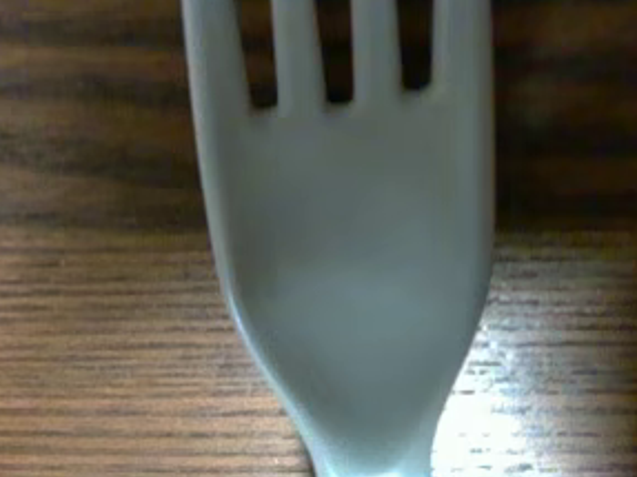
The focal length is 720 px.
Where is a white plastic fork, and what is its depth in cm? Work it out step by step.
Pixel: (349, 189)
Endpoints: (230, 306), (485, 296)
Size in the image = sqrt((485 - 230)^2 + (306 - 296)^2) = 255 px
Physical size ≈ 2.4 cm
Distance from the camera = focal length * physical size / size in the image = 720 * 2.4 / 255 = 6.8 cm
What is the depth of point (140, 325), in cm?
7.8
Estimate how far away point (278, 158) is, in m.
0.06
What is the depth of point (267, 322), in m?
0.07
